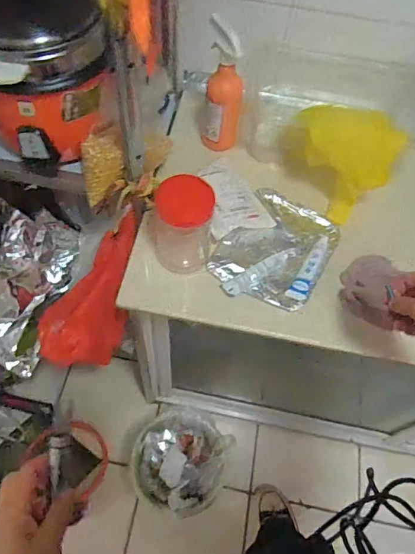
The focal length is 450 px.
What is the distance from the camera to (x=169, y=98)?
34.90 inches

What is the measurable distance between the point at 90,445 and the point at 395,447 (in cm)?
86.8

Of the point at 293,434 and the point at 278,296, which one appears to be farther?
the point at 293,434

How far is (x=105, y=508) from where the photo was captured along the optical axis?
3.912 ft

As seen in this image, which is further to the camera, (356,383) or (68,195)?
(356,383)

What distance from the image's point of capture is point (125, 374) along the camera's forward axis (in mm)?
1384

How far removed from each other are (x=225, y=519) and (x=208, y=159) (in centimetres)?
96.1

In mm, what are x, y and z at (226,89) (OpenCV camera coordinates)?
(33, -328, 784)

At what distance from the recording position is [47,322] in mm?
963

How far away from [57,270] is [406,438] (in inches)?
41.05

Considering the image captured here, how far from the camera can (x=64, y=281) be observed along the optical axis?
1.087m

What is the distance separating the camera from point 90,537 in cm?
115.8

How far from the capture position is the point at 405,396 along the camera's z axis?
1279 mm

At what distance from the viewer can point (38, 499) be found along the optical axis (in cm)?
39.6

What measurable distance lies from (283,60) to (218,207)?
380 millimetres

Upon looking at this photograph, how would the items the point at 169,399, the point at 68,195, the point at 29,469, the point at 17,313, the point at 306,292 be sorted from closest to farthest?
1. the point at 29,469
2. the point at 306,292
3. the point at 68,195
4. the point at 17,313
5. the point at 169,399

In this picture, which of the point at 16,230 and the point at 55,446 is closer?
the point at 55,446

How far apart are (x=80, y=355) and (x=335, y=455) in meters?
0.863

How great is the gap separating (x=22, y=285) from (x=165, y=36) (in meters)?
0.630

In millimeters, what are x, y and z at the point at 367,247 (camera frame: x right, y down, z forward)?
(327, -62, 937)

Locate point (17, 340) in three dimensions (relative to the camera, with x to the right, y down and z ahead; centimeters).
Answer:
(-44.9, 15.0, 105.6)

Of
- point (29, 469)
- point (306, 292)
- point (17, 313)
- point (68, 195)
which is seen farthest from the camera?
point (17, 313)

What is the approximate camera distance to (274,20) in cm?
85.6
